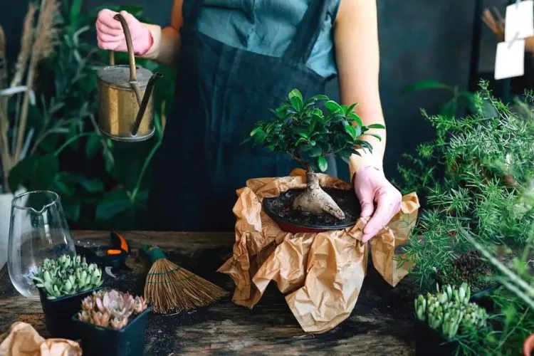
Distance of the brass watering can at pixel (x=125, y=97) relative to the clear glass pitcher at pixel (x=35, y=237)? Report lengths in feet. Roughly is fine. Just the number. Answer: 1
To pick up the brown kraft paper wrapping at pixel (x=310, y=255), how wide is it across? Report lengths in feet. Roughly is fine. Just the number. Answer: 1
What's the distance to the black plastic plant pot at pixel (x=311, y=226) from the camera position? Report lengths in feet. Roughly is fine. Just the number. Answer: 6
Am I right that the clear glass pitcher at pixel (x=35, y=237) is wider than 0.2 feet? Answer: Yes.
